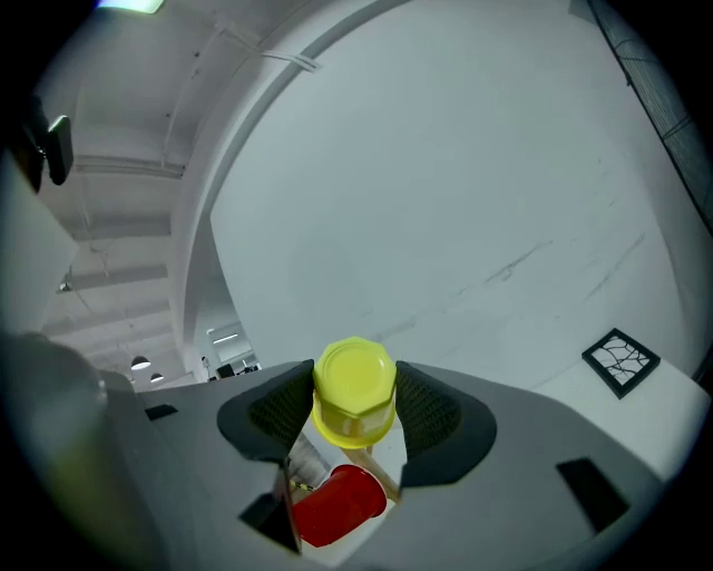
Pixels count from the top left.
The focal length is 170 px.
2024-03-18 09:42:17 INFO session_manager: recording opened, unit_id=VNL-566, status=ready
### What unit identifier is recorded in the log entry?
The recorded unit identifier is VNL-566.

### Which one is closer to the lens, the spot at pixel (310, 354) or the yellow cup at pixel (354, 394), in this image?
The yellow cup at pixel (354, 394) sits closer.

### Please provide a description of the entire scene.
A gripper with dark, textured fingertips holds a yellow object with a faceted end, and a red object is visible below it. Behind them is a large pale surface with faint dark streaks, along with a black-framed panel bearing a cracked-looking pattern. To the left, a white interior with ceiling beams and hanging lamps can be seen.

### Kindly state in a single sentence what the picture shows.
The picture shows a wide-angle view of a gripper grasping a yellow object in a white interior, with a red object nearby.

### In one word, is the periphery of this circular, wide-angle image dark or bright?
Dark

### Estimate how far from the lens the spot at pixel (392, 331) is.
39.2 cm or so.

### How far away does the spot at pixel (281, 277) sit from the point where this was shot?
Looks like 55.5 cm.

